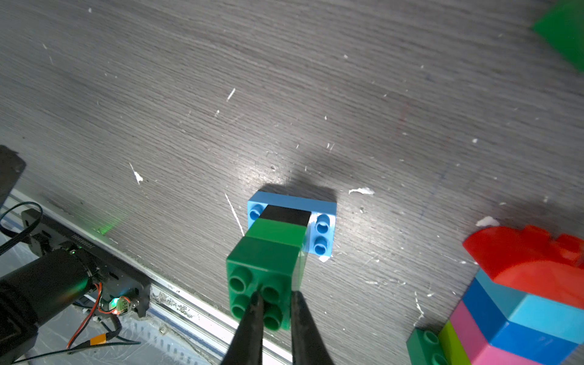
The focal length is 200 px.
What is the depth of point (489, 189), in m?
0.12
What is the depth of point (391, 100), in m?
0.12
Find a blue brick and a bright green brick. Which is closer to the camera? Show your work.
Blue brick: at (323, 209), depth ≈ 13.8 cm
Bright green brick: at (286, 233), depth ≈ 11.2 cm
Comparison: 11.2 < 13.8
Closer: bright green brick
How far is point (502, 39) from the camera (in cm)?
9.8
